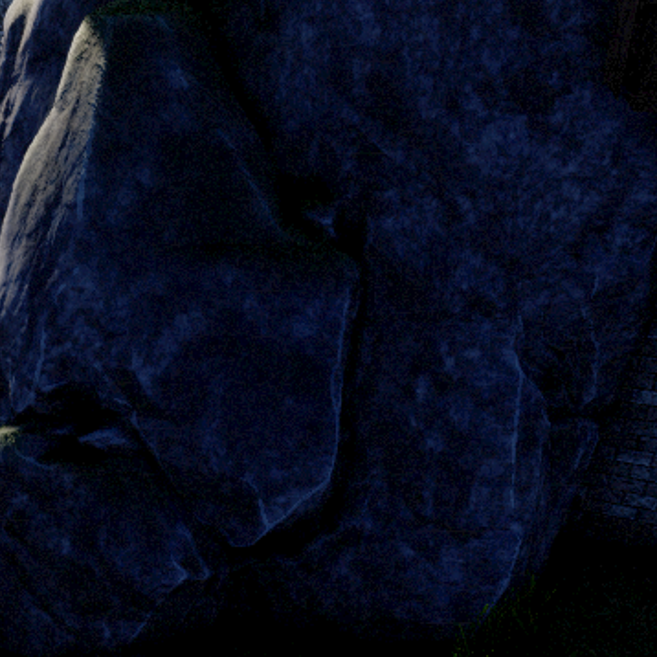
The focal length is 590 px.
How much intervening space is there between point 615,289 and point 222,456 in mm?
4157

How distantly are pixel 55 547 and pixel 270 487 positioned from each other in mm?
2160

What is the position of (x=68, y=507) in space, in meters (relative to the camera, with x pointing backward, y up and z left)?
(-5.22, -1.69, 2.46)

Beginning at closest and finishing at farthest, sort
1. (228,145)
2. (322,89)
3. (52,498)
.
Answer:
(52,498) < (228,145) < (322,89)

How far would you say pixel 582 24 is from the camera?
6.13m

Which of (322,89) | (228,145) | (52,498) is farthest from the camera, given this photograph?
(322,89)

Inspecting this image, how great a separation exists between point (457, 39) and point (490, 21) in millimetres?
333

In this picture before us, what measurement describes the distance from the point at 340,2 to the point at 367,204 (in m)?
2.01

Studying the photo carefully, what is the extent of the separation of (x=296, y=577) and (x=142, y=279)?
330 centimetres

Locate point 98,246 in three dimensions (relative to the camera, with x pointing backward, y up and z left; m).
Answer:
(-5.45, 0.72, 2.13)

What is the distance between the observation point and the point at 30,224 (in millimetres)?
5956

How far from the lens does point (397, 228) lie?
5977 mm

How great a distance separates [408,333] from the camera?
231 inches

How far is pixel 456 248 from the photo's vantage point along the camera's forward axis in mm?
5892

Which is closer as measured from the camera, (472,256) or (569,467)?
(472,256)

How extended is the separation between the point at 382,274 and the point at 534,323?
5.15ft

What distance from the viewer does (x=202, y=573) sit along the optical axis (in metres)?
5.25

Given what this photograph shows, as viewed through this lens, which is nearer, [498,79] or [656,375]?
[498,79]

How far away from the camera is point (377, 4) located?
6277 millimetres

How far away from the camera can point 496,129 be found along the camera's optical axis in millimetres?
6001

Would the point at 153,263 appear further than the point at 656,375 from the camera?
No

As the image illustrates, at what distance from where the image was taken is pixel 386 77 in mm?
6161

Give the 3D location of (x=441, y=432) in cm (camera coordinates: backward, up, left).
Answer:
(-575, -104, -110)
